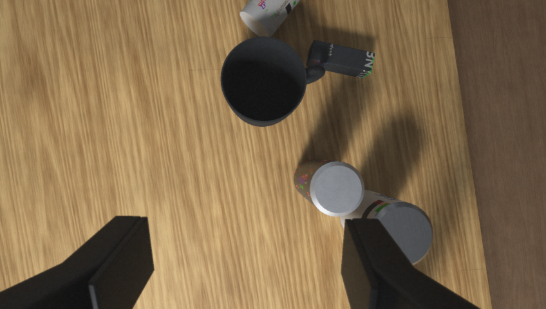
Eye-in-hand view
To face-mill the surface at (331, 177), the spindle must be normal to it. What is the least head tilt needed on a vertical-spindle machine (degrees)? 0 deg
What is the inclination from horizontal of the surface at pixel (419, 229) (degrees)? 0 deg
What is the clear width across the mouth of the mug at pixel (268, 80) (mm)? 89 mm
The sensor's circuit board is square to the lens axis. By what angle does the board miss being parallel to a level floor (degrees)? 3 deg
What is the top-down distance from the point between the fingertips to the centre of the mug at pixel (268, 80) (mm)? 109 mm
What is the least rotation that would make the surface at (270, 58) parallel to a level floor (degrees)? 87 deg
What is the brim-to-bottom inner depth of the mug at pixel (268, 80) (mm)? 85 mm
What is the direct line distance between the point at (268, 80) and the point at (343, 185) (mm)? 193 mm
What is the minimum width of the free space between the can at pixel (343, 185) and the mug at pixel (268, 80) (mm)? 60 mm
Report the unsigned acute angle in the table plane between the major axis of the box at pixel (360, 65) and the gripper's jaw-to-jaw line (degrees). 11 deg
